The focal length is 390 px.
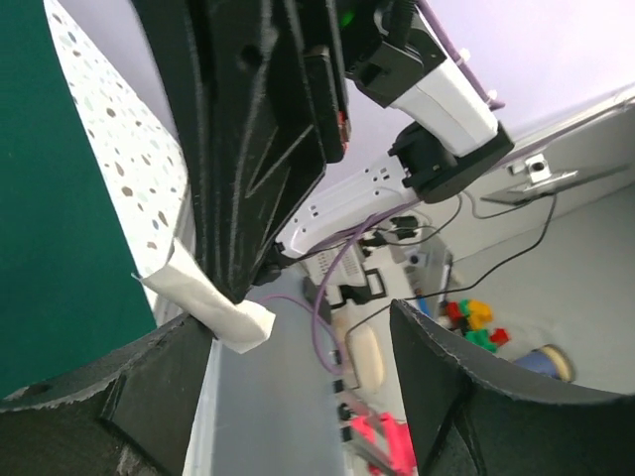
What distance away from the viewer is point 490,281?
2794 millimetres

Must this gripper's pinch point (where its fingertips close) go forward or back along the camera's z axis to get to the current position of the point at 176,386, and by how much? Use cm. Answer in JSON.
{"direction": "back", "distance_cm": 4.1}

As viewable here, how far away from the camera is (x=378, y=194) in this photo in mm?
495

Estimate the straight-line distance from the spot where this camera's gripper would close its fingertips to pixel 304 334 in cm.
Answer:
76.9

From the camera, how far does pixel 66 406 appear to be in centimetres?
6.1

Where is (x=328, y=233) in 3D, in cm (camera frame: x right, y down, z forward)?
(0.7, -1.0, 52.8)

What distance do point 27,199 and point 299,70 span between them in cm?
35.4

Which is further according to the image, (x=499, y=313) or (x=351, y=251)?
(x=499, y=313)

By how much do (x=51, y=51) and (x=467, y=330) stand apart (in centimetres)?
255.8

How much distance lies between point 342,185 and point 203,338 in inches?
15.79

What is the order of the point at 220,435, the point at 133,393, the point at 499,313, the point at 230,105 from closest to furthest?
the point at 133,393 < the point at 230,105 < the point at 220,435 < the point at 499,313

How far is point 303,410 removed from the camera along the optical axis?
0.719 meters

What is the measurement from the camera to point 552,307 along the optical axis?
252.1cm

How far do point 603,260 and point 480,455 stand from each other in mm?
3147

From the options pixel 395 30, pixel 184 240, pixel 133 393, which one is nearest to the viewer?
pixel 133 393

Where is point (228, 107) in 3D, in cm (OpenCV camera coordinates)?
(-3.2, -4.4, 12.8)

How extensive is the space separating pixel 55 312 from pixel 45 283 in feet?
0.095

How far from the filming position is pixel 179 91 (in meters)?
0.130

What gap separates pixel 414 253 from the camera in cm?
100.2

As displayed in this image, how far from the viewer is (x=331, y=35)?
154 millimetres

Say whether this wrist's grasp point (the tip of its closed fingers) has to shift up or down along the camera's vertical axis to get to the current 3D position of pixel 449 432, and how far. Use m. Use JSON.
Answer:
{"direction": "down", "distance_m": 0.018}

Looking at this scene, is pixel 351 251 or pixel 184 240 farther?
pixel 351 251

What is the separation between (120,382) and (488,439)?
71mm

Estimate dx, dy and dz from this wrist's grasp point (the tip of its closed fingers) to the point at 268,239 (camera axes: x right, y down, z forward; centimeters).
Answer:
(-1.4, -2.5, 0.5)

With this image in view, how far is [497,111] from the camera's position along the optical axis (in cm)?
83.4

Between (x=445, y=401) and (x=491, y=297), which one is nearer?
(x=445, y=401)

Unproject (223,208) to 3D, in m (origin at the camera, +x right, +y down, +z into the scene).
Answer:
(-0.034, -0.011, 0.130)
